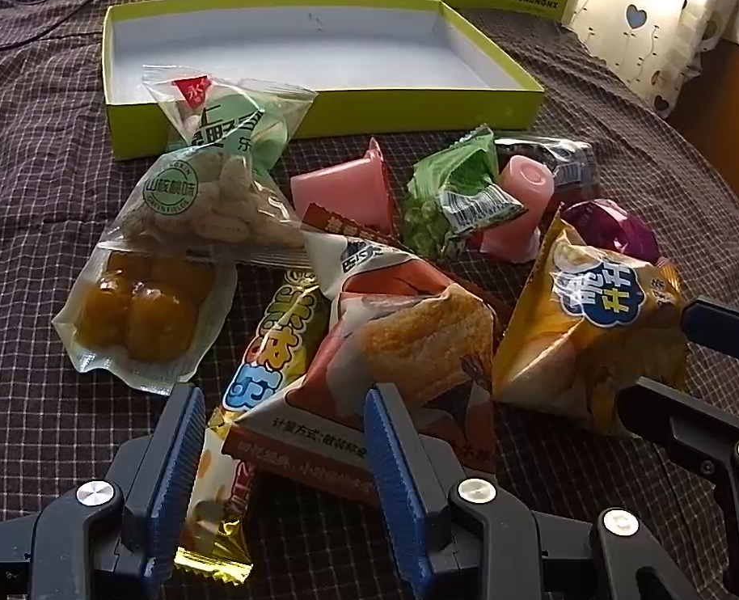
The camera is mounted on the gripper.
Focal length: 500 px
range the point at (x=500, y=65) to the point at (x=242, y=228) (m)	0.265
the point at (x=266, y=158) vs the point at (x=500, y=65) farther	point at (x=500, y=65)
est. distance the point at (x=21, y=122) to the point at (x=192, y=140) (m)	0.153
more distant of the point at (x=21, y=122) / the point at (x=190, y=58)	point at (x=190, y=58)
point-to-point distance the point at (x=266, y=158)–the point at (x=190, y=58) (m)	0.159
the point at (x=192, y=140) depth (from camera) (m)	0.183
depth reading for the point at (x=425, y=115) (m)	0.284
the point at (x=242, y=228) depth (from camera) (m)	0.183
